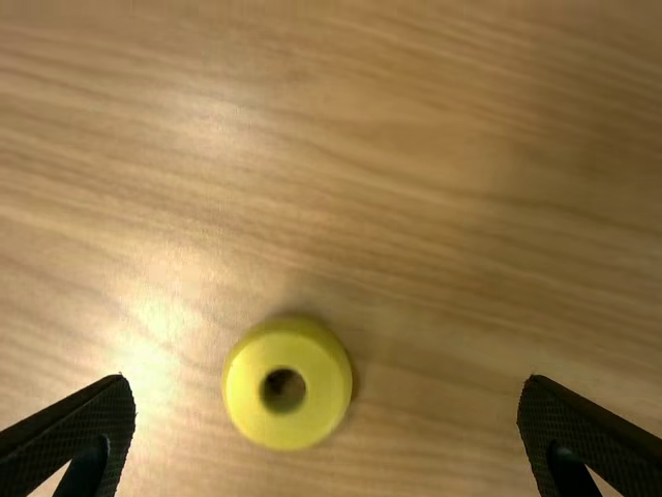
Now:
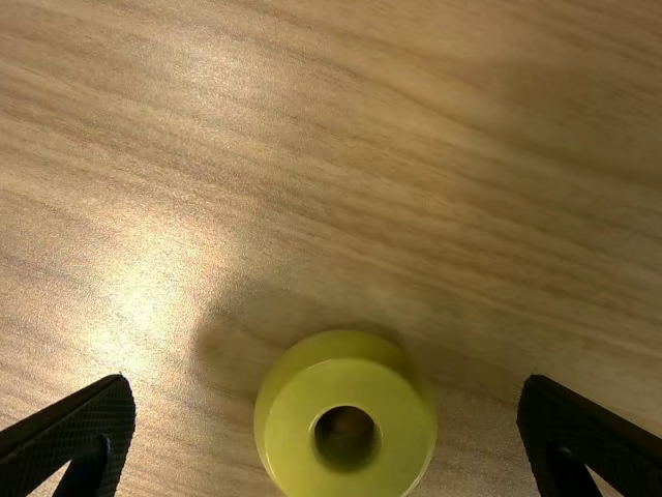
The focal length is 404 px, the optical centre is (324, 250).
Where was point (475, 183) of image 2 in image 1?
[374, 209]
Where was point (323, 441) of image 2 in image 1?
[271, 396]
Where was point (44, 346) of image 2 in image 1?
[74, 338]
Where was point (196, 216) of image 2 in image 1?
[179, 242]
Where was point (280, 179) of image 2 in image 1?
[237, 213]
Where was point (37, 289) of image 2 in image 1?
[69, 298]
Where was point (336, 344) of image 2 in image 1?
[276, 325]
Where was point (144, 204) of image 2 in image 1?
[142, 235]
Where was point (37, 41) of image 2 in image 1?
[69, 128]
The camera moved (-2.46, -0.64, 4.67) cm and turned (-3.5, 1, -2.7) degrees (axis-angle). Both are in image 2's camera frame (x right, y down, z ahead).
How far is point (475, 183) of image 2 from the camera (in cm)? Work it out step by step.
Same point in image 1: (374, 209)
Lens distortion: small
Without the rotation = (374, 209) rotated by (3.5, -1, 2.7) degrees = (370, 186)
Disparity in x = 370 − 475 = -105 px
Pixels from centre = 370 − 324 = 46 px
Depth = (focal length × move right − pixels from centre × move ahead) ÷ disparity = (404 × (-2.46) − 46 × 4.67) ÷ (-105) = (-993.84 − 214.82) ÷ (-105) = -1208.66 ÷ (-105) = 11.5 cm
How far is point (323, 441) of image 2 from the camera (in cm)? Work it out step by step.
Same point in image 1: (271, 396)
Lens distortion: small
Without the rotation = (271, 396) rotated by (3.5, -1, 2.7) degrees = (259, 366)
Disparity in y = 366 − 441 = -75 px
Pixels from centre = 366 − 250 = 116 px
Depth = (focal length × move down − pixels from centre × move ahead) ÷ disparity = (404 × (-0.64) − 116 × 4.67) ÷ (-75) = (-258.56 − 541.72) ÷ (-75) = -800.28 ÷ (-75) = 10.7 cm
